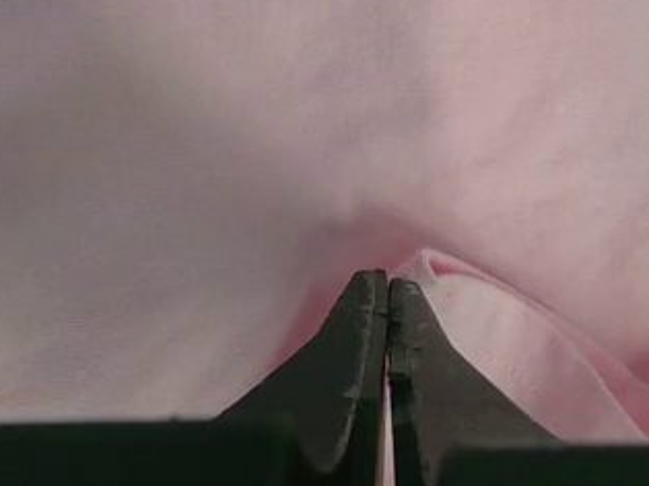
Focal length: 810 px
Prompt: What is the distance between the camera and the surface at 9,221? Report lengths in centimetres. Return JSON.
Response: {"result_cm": 14.6}

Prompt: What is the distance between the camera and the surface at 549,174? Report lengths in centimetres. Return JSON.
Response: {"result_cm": 17.4}

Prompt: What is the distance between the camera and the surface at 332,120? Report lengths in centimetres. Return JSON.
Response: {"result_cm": 15.6}

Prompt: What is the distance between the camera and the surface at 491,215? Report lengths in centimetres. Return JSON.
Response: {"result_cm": 17.4}

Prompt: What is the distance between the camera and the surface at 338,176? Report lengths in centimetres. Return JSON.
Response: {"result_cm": 16.1}

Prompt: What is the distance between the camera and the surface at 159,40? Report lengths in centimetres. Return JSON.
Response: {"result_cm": 14.2}

